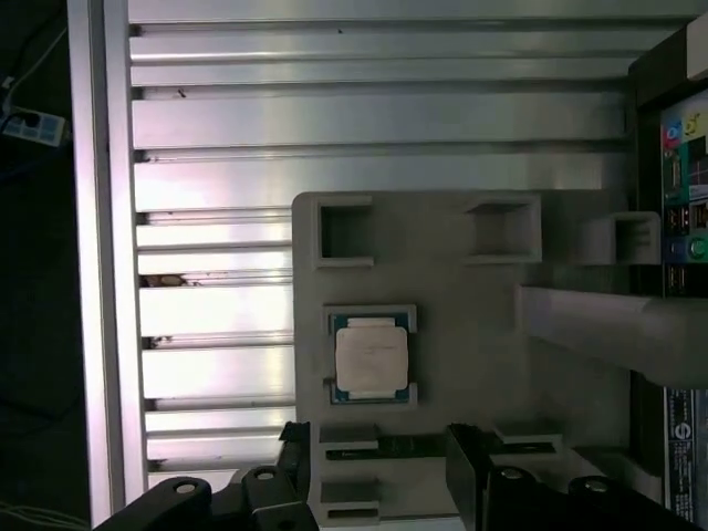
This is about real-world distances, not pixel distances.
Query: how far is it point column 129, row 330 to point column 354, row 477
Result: A straight line from point column 129, row 330 to point column 354, row 477 would be 170 mm long.
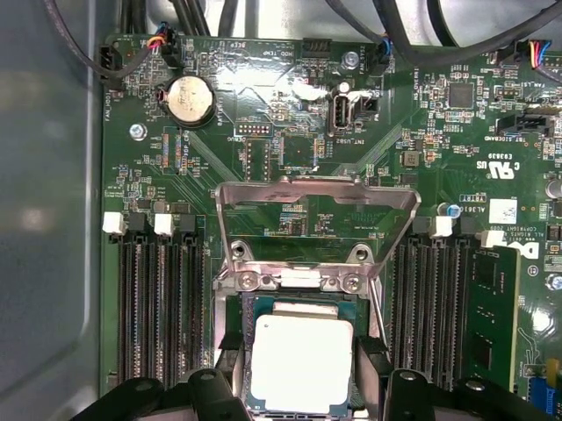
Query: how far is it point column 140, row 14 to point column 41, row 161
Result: A straight line from point column 140, row 14 to point column 41, row 161 would be 96 mm long.
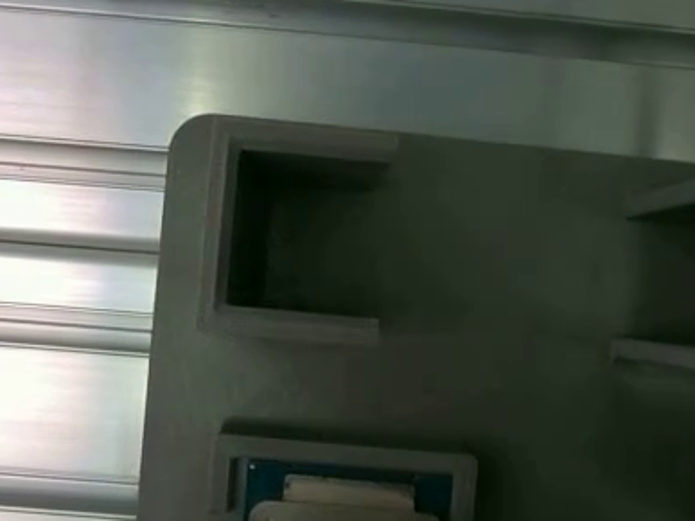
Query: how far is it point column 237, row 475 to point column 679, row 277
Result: A straight line from point column 237, row 475 to point column 679, row 277 would be 112 mm long.
